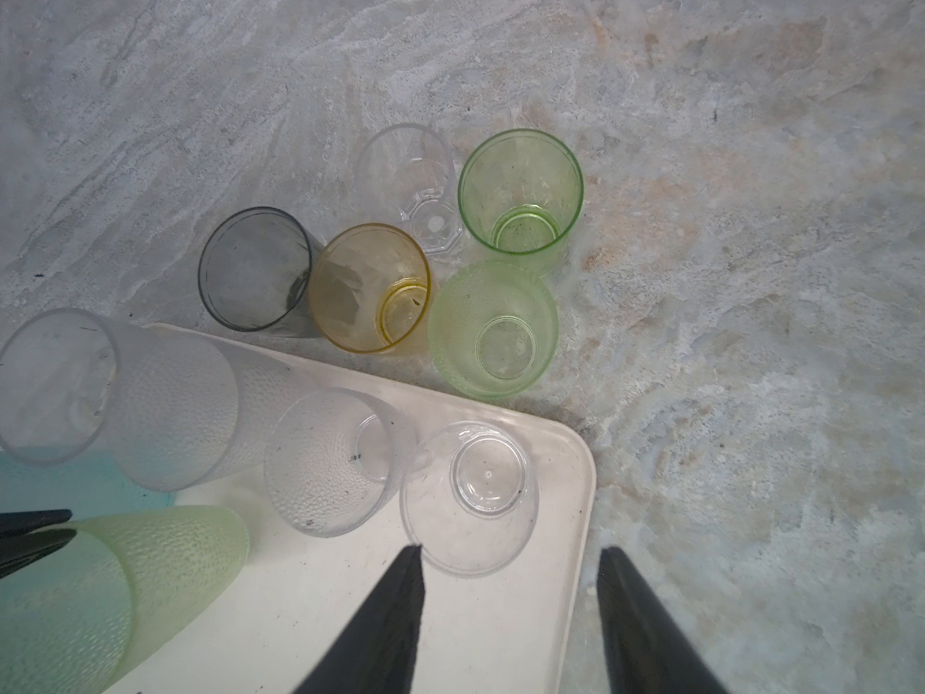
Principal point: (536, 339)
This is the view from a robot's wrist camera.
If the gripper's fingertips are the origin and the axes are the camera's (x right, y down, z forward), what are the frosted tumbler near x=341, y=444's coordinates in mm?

(-90, -1, 116)

